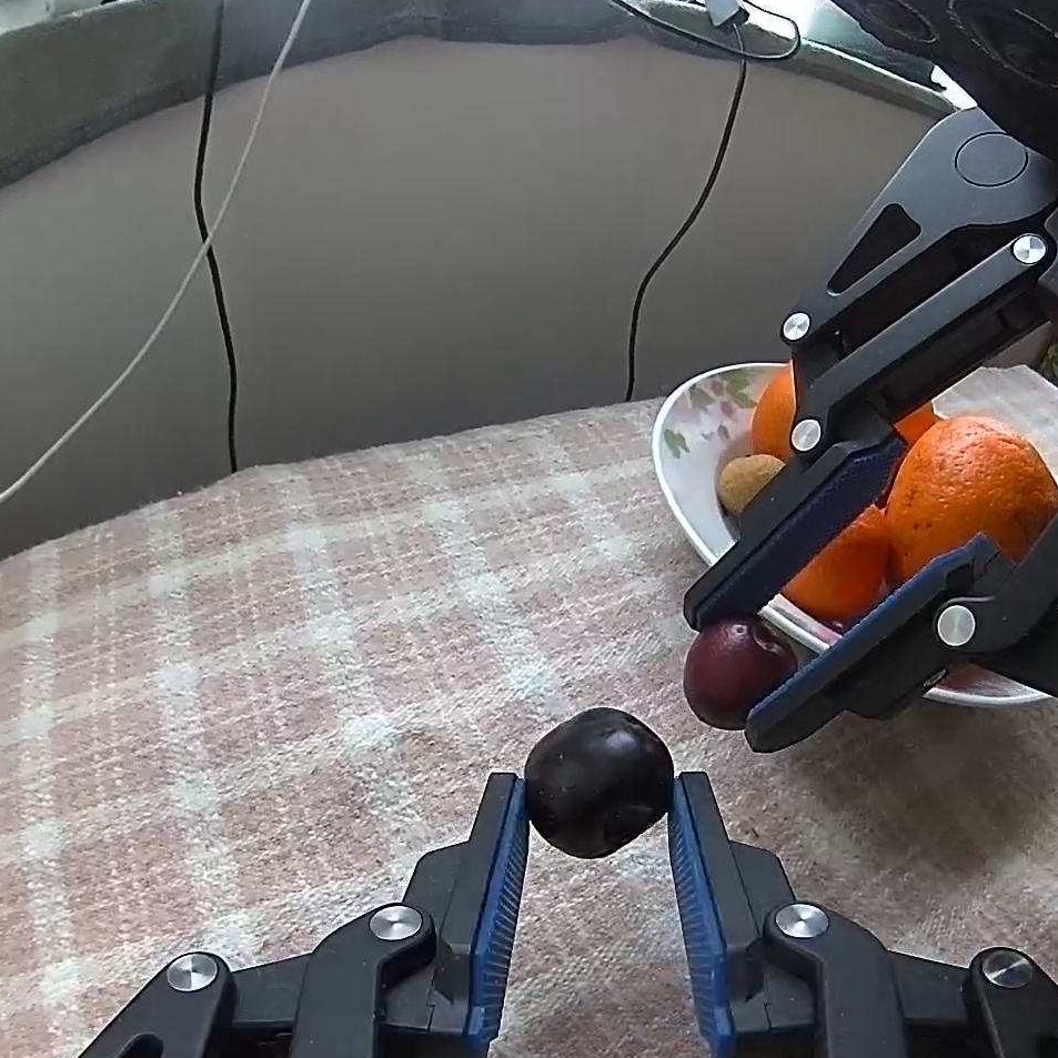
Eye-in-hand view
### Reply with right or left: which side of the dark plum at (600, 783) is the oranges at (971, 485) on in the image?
right

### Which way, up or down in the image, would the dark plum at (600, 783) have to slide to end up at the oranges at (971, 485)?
up

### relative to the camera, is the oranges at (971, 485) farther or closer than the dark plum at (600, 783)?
farther

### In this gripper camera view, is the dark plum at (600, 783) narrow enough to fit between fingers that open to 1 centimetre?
No.

